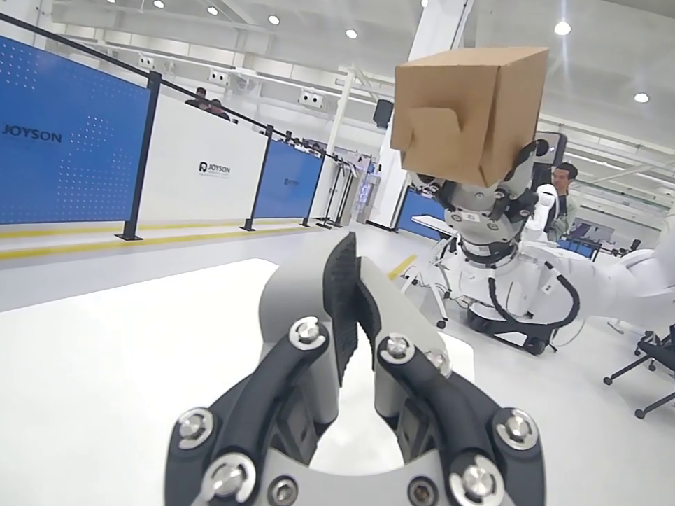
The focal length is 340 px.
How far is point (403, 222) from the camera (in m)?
6.914
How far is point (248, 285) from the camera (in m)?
0.715
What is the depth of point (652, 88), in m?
5.028
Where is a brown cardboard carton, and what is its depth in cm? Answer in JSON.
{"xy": [465, 115], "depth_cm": 21.0}
